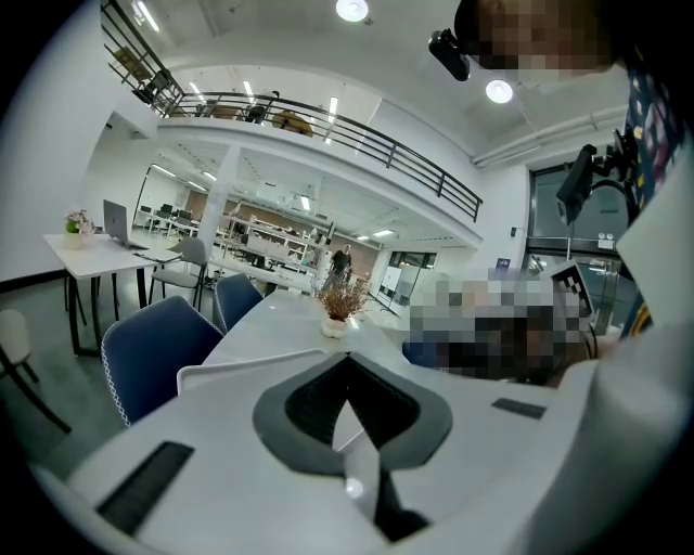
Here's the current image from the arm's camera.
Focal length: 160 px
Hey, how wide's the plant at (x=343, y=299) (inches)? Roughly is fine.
The plant at (x=343, y=299) has a width of 7 in.
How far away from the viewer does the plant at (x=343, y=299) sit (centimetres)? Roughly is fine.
Relative to the camera, the plant at (x=343, y=299) sits at a depth of 60 cm.
